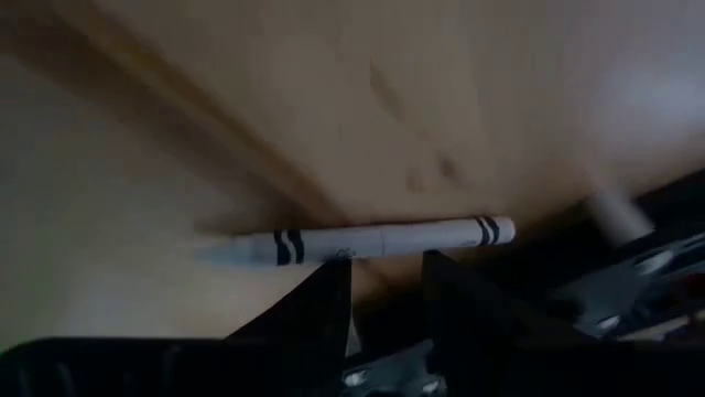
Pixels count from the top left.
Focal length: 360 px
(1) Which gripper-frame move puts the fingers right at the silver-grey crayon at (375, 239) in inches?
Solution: Left 0.2 inches, up 0.5 inches, back 0.4 inches
